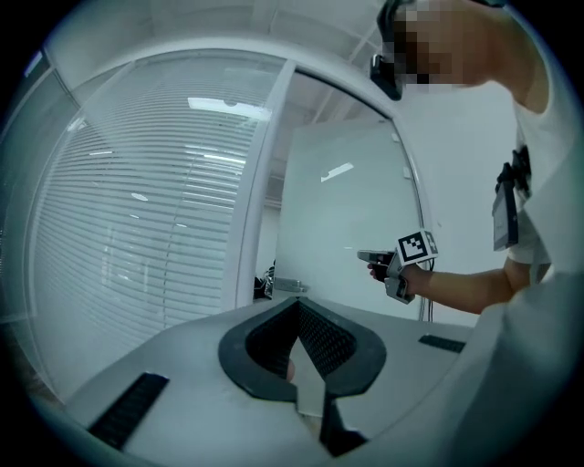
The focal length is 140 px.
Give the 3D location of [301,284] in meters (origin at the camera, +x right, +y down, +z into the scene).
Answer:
(0.053, 0.304, 0.769)

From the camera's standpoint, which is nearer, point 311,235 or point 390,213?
point 390,213

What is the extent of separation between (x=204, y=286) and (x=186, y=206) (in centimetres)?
19.7

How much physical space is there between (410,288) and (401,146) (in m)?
1.010

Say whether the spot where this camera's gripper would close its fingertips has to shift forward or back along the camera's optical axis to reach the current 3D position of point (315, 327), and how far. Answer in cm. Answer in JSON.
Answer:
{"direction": "back", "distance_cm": 2.8}

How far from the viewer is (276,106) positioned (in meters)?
0.411

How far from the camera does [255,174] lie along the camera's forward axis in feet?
1.105

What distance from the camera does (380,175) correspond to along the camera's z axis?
70.1cm

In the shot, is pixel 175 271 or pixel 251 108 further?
pixel 251 108

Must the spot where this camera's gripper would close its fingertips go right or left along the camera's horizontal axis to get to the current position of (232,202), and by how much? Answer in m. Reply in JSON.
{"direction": "left", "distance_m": 0.155}

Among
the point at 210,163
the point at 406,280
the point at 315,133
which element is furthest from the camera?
the point at 315,133

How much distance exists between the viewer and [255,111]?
385mm

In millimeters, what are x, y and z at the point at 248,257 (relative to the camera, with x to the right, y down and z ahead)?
(-98, 58, 299)

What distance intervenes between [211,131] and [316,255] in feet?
2.449

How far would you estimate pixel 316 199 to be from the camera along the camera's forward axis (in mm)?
869

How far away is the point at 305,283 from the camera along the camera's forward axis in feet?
2.501

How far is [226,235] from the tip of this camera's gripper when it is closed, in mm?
255

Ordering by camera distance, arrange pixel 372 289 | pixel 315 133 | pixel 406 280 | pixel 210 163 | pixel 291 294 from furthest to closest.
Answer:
1. pixel 315 133
2. pixel 291 294
3. pixel 372 289
4. pixel 210 163
5. pixel 406 280

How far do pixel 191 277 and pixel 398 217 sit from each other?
0.876 m

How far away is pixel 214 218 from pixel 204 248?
7.4 centimetres

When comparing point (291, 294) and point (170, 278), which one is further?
point (291, 294)

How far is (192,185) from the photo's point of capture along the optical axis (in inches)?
11.64

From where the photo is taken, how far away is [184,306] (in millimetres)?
252

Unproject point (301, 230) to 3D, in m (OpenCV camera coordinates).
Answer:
(0.058, -0.009, 0.856)

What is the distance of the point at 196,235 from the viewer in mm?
285

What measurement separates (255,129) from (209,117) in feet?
0.548

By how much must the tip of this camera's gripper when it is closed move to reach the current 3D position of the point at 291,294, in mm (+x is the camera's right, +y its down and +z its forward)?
(-13, 317, 666)
